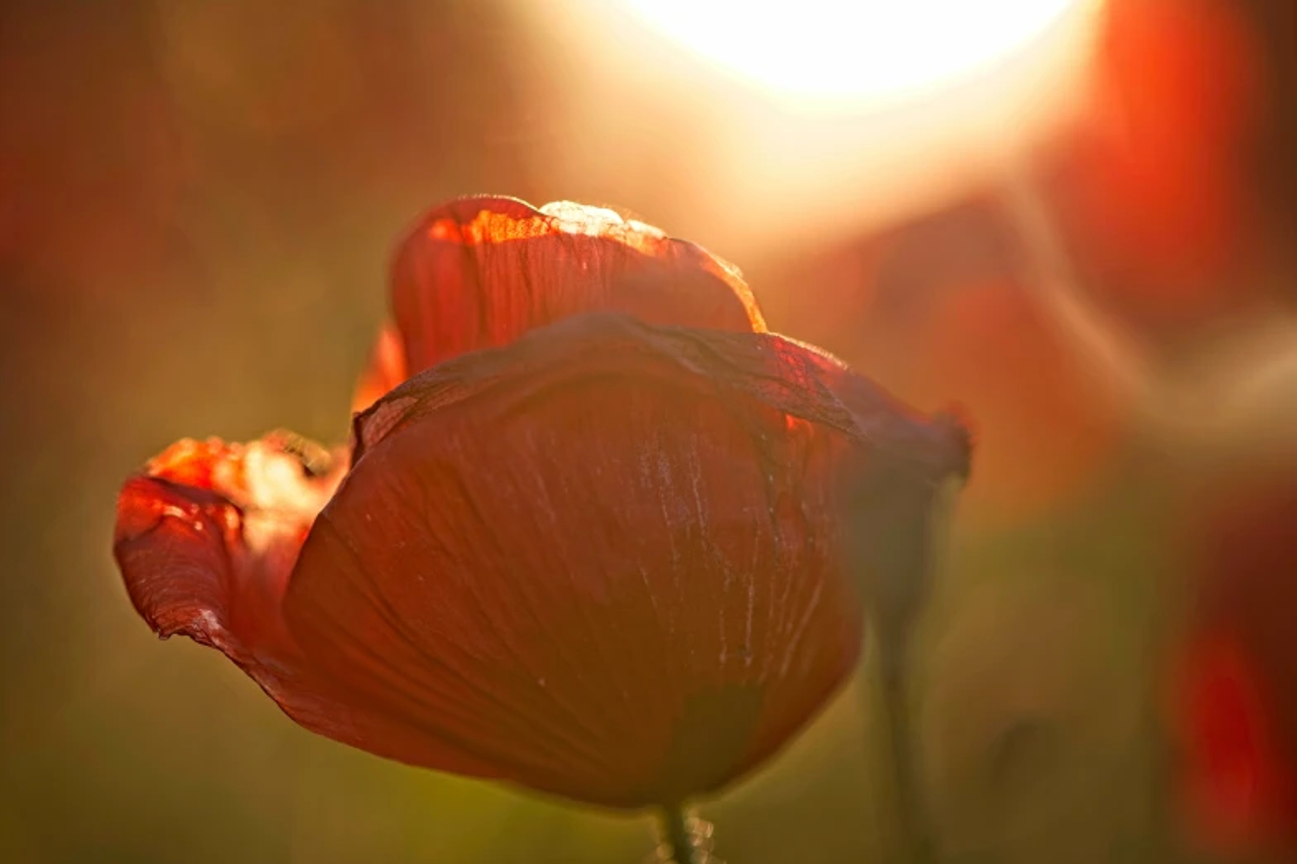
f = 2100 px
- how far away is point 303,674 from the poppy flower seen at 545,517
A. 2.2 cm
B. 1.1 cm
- A
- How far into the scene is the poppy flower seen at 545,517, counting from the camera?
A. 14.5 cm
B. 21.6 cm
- A
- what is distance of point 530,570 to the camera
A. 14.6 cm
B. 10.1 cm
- A
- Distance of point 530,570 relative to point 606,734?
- 1.5 cm.
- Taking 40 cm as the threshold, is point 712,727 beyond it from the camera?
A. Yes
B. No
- B
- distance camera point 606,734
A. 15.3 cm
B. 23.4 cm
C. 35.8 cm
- A
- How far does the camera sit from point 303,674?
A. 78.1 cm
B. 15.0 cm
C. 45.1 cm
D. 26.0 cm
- B
